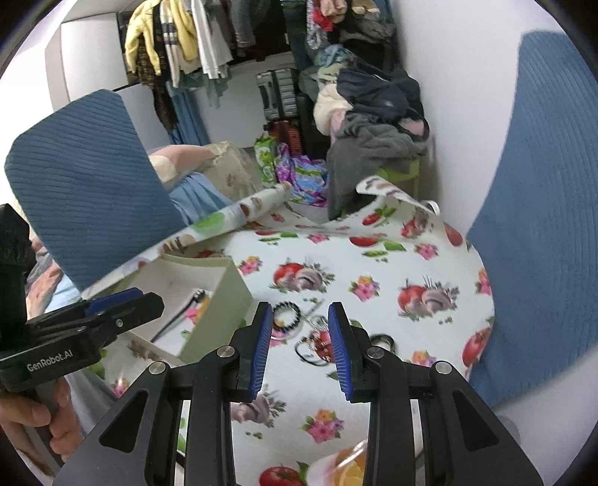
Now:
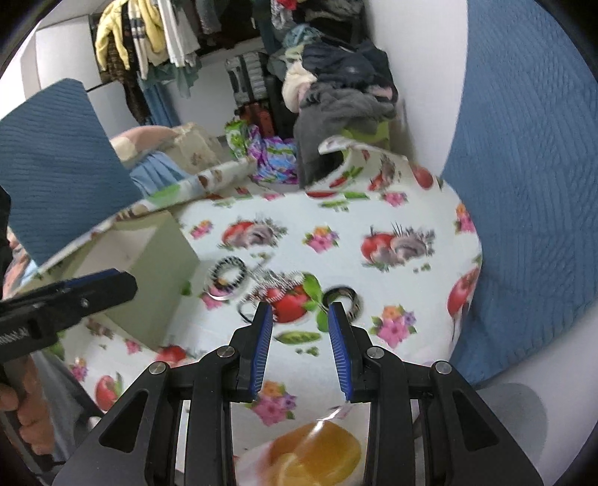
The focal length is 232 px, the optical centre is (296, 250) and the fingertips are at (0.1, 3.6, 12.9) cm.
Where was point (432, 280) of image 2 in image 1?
[453, 332]
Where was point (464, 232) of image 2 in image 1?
[482, 294]
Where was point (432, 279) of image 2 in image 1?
[453, 331]
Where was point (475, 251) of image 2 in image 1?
[489, 313]
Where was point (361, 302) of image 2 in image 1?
[397, 348]
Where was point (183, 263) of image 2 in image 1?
[241, 302]
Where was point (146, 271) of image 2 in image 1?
[211, 309]
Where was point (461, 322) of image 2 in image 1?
[472, 370]
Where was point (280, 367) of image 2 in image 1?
[333, 399]
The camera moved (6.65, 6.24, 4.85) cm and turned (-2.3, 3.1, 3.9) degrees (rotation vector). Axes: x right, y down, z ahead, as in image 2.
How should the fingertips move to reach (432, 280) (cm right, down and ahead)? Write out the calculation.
Same point in image 1: (453, 332)
Lens distortion: too large to triangulate
Estimated depth ≈ 25.6 cm
Right of the camera ≈ 17.5 cm
Down from the camera ≈ 3.9 cm
From the fingertips = (right, down, depth) - fingertips = (17.5, 3.9, 25.6) - (0.1, 3.6, 12.9) = (17.4, 0.3, 12.7) cm
Would the fingertips close on that exact spot? no
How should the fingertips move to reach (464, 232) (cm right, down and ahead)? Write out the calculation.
Same point in image 1: (482, 294)
Lens distortion: too large to triangulate
Estimated depth ≈ 24.6 cm
Right of the camera ≈ 22.3 cm
Down from the camera ≈ -2.3 cm
From the fingertips = (right, down, depth) - fingertips = (22.3, -2.3, 24.6) - (0.1, 3.6, 12.9) = (22.2, -5.9, 11.7) cm
Would the fingertips close on that exact spot? no
